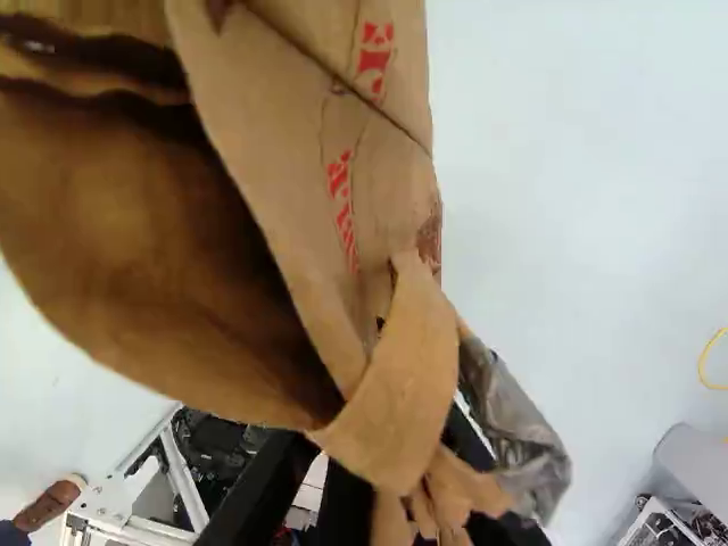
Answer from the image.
Question: If I drew a straight line from the point at x=465, y=162 to the point at x=570, y=407, how long would it be, in cm? Roughly is fine. Reply in plain English.
Answer: Taking depth into account, the point at x=465, y=162 and the point at x=570, y=407 are 92 cm apart.

Question: How far does the camera sit from the point at x=670, y=470, in cm? Roughly is fine. Reply in plain English.
Answer: The camera sees the point at x=670, y=470 at a depth of 100 cm.

Question: Is the camera more than 160 cm away from the point at x=545, y=361?
Answer: no

Question: I'd like the distance from the camera to the point at x=611, y=469. (Unit: cm) Roughly is fine. Reply in plain English.
Answer: Relative to the camera, the point at x=611, y=469 sits at a depth of 104 cm.

Question: Does the point at x=465, y=162 or the point at x=570, y=407 sit farther from the camera? Reply in plain English.
Answer: In terms of distance to the camera, between the point at x=465, y=162 and the point at x=570, y=407 the larger belongs to the point at x=570, y=407.

Question: Is the camera more than 200 cm away from the point at x=578, y=447?
Answer: no

Question: How far from the camera would you say the point at x=646, y=391 is, in cm? Roughly is fine. Reply in plain English.
Answer: In this image, the depth of the point at x=646, y=391 is roughly 97 cm.

